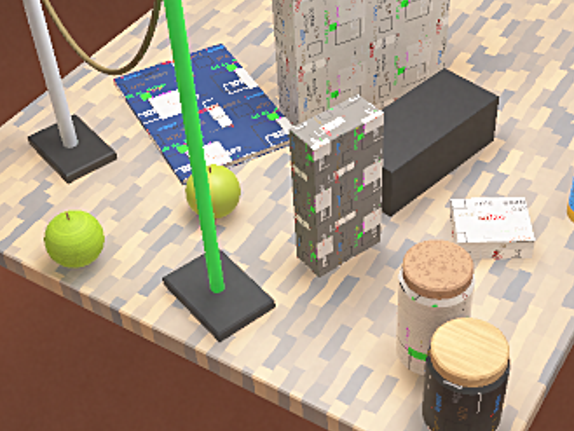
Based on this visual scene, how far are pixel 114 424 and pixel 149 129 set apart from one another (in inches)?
33.85

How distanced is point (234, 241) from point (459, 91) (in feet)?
1.059

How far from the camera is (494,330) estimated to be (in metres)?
0.824

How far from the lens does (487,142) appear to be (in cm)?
115.8

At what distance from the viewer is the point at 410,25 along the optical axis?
45.66 inches

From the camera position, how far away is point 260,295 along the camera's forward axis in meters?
0.987

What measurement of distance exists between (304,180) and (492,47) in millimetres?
493

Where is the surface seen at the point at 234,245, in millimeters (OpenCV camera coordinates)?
(-58, 33, 1063)

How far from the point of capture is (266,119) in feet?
3.956

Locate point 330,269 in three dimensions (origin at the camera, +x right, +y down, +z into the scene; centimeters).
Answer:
(4.7, 5.8, 102.5)

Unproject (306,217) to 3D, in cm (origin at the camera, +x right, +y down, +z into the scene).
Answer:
(2.0, 0.2, 97.7)

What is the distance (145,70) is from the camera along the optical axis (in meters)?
1.295

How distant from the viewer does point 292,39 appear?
1098mm

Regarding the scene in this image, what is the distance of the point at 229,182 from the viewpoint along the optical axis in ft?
3.490

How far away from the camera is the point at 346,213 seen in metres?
0.985
